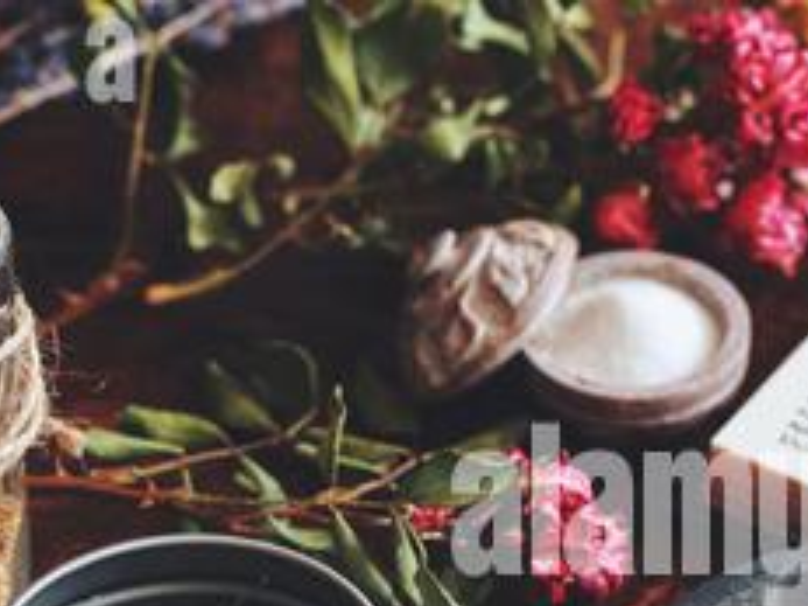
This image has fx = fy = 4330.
Distance, the small wooden container seen at (522, 324) to the leafy branch seen at (313, 488)? Answer: ~5 centimeters
Is the surface at (71, 260) less than 130 centimeters from the camera? Answer: Yep.
Please estimate how far the surface at (71, 260) lies from the wooden lid seen at (480, 299). Answer: About 10 centimeters.
What distance is the surface at (473, 366) from the camera at? Answer: Looks like 89 centimeters.
